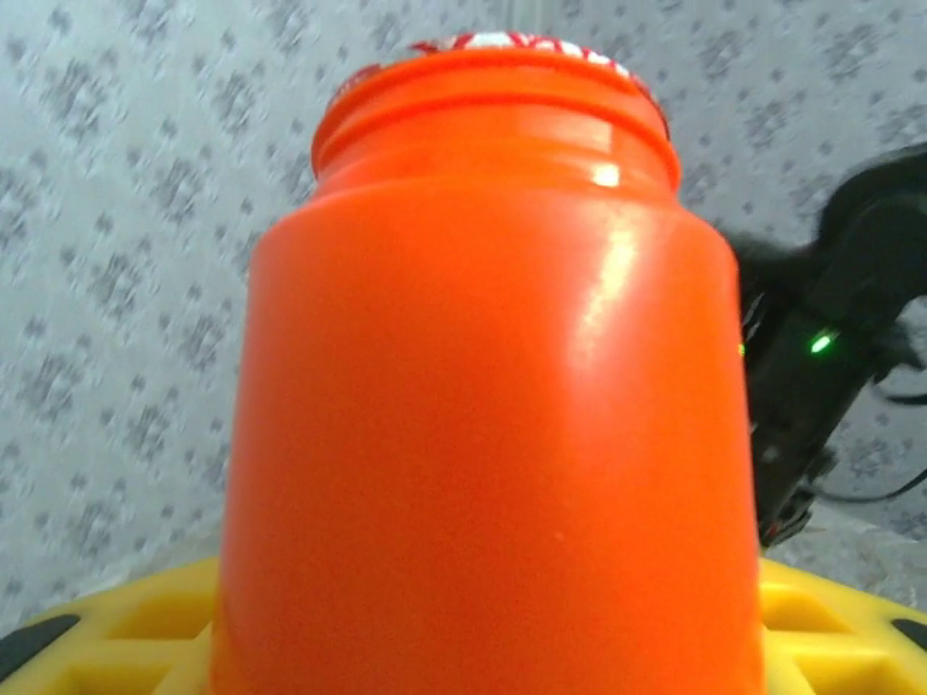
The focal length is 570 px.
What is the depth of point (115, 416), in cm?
45.3
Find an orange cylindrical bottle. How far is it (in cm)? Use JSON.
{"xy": [490, 488], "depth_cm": 4.7}
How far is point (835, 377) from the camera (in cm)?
26.6
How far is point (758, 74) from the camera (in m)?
0.57
